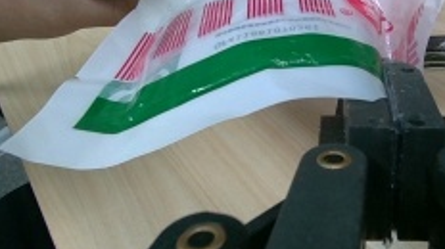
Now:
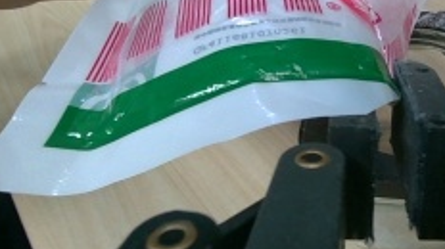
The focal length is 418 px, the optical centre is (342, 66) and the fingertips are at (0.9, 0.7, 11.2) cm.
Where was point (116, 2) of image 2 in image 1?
[146, 16]
